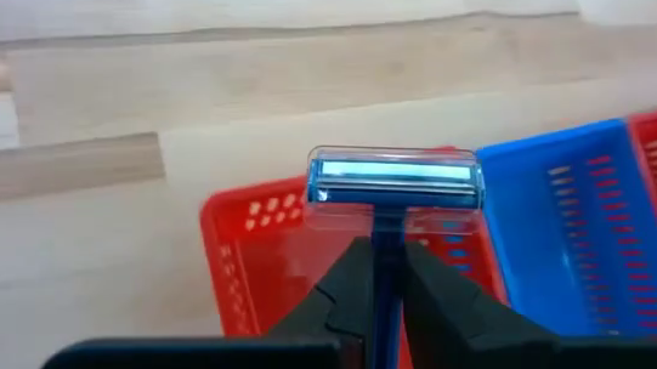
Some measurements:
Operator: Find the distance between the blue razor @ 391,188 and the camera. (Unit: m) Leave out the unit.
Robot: 0.085
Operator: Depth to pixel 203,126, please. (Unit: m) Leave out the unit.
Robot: 0.198
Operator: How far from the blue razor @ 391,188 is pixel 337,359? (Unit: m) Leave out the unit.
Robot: 0.054
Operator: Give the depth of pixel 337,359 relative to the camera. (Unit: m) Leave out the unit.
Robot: 0.035
